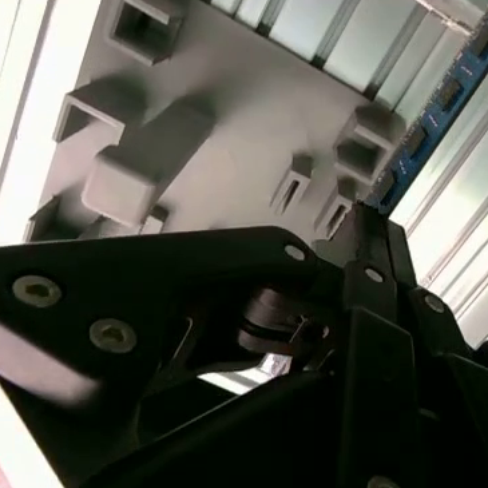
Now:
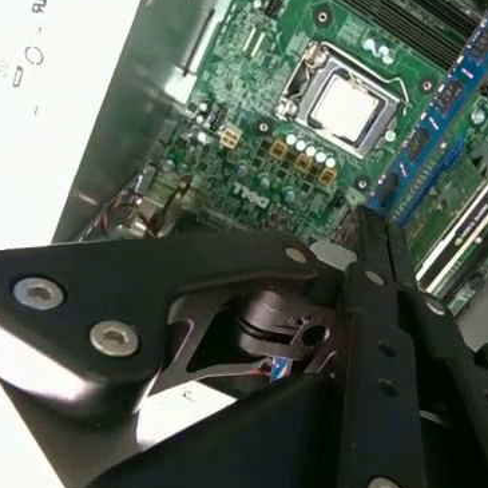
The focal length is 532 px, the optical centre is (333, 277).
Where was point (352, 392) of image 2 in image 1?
on the gripper
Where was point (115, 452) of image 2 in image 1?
on the gripper
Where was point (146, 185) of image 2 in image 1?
out of view
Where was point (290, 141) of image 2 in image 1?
out of view
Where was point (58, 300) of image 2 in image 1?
on the gripper
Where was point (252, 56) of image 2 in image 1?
out of view
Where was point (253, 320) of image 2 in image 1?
moved
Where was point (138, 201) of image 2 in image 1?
out of view
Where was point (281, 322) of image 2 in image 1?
moved
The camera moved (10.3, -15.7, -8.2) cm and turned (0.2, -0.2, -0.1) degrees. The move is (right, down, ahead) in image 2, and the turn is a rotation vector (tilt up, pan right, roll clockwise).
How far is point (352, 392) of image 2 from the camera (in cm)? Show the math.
Match in image 1: it moves with the camera, so can't triangulate
Depth ≈ 8.2 cm
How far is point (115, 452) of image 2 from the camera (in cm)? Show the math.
Match in image 1: it moves with the camera, so can't triangulate
Depth ≈ 7.3 cm
